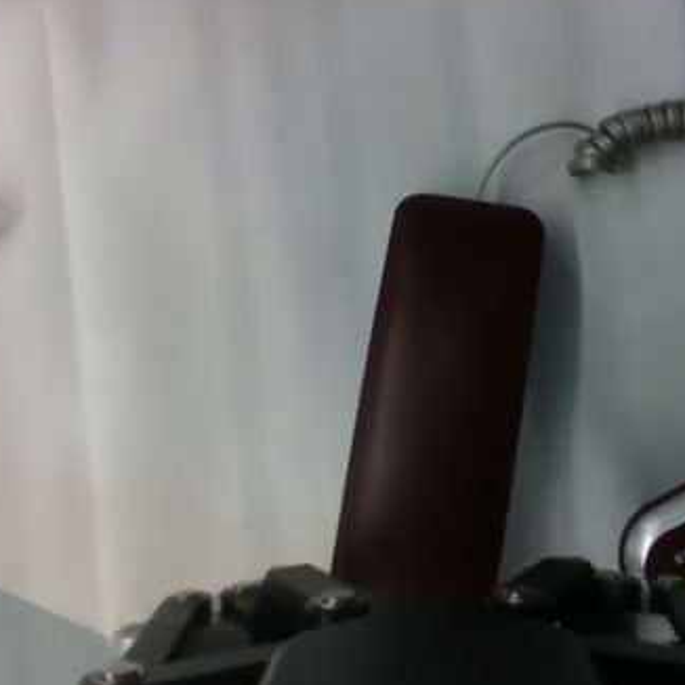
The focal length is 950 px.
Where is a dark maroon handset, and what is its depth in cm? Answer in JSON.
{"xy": [450, 341], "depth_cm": 27.2}
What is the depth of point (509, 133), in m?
0.304
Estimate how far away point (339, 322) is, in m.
0.302
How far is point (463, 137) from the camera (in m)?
0.304
